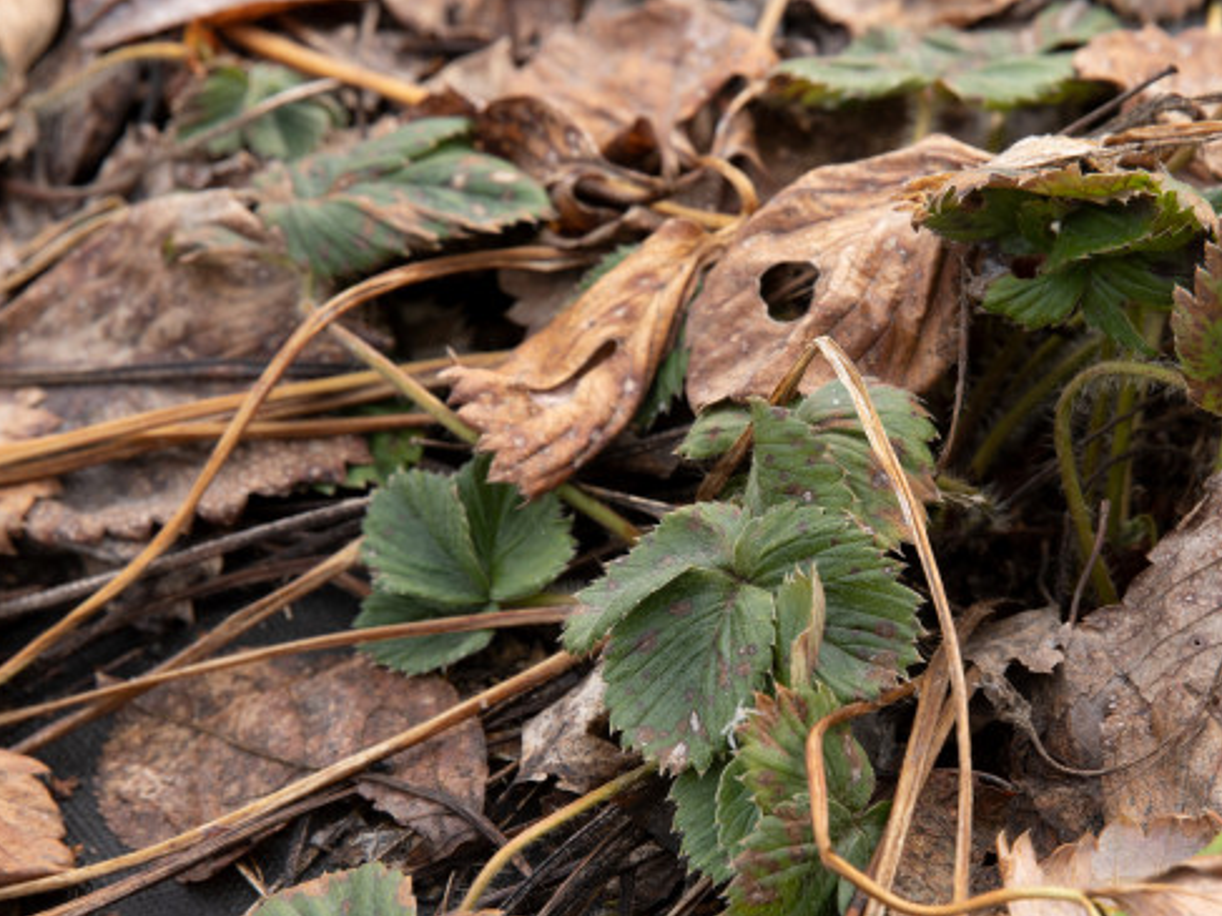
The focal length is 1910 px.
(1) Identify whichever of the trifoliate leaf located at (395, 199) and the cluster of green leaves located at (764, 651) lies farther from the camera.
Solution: trifoliate leaf
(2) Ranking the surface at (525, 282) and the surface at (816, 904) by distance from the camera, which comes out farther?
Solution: surface at (525, 282)
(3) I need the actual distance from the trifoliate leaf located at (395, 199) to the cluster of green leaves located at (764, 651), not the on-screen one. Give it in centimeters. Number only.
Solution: 12.7
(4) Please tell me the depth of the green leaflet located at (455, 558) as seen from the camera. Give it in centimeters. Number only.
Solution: 31.9
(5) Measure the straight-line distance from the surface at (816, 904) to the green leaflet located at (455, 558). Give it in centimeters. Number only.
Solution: 9.2
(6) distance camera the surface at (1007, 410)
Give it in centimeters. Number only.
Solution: 31.6
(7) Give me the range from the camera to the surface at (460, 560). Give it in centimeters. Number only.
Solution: 31.9
